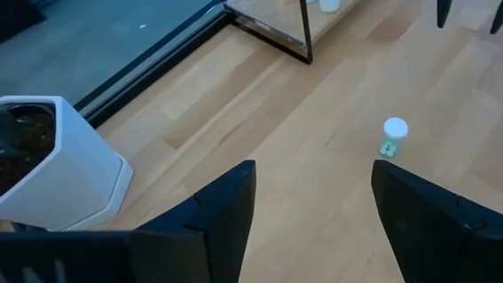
camera image wise should i go up or down to be aiming at the white plant pot at pixel <66, 198>
A) up B) down
B
Operator check: the white plant pot at pixel <66, 198> left or right of TCP?
A) left B) right
A
From the jaws, how far left or right is the pale greenish medicine bottle at pixel <395, 127>?
A) 0.115 metres right B) 0.115 metres left
A
Estimate how much forward motion is left before the fingertips draw level with the pale greenish medicine bottle at pixel <395, 127>.
A) 0.947 metres B) 0.215 metres C) 0.452 metres
B
